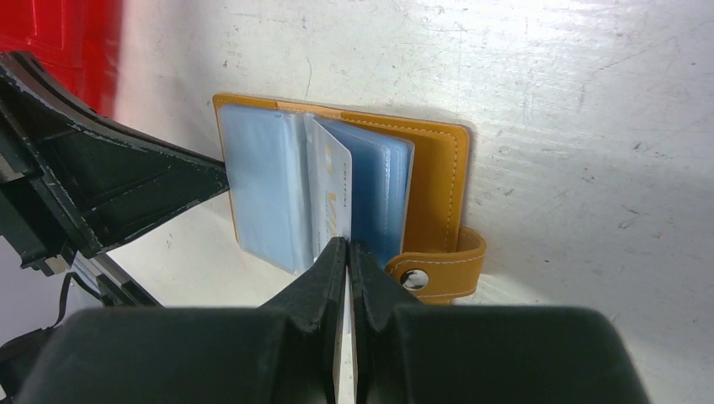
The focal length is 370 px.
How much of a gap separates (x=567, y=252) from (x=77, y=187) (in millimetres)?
223

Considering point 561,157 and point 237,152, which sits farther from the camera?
point 237,152

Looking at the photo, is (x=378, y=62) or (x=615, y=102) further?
(x=378, y=62)

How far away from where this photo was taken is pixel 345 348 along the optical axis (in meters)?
0.09

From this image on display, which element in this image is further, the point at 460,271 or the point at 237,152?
the point at 237,152

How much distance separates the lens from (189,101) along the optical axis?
244mm

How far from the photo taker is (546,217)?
0.13m

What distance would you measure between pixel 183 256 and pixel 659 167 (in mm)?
346

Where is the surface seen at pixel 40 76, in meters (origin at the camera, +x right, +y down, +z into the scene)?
(-0.153, -0.061, 0.176)

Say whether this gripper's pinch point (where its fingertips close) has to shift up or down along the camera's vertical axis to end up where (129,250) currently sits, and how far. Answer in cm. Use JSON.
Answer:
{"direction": "down", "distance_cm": 4.0}

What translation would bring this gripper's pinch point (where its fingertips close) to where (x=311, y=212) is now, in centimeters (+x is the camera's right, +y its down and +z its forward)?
(-1.9, -1.2, 4.4)

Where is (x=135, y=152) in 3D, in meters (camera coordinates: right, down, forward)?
(-0.115, -0.026, 0.191)

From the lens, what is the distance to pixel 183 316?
3.3 centimetres

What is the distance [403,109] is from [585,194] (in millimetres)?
73

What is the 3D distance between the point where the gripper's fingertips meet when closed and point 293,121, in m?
0.07

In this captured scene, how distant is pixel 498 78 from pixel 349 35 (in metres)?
0.07

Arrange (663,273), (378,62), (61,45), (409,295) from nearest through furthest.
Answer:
(409,295) < (663,273) < (378,62) < (61,45)

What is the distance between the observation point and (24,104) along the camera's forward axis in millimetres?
161

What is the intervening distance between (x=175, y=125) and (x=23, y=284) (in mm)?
607

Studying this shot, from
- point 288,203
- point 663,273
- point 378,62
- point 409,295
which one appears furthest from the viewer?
point 288,203

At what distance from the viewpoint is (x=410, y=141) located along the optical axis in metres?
0.14

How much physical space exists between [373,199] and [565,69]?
0.254ft

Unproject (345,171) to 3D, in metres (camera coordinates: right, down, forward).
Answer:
(-0.003, -0.011, 0.137)

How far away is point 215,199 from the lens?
0.876 ft

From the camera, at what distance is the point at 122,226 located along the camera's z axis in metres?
0.20

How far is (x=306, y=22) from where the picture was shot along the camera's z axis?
16.5 centimetres

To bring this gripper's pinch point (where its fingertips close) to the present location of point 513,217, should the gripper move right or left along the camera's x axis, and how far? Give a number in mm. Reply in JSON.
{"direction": "right", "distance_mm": 63}
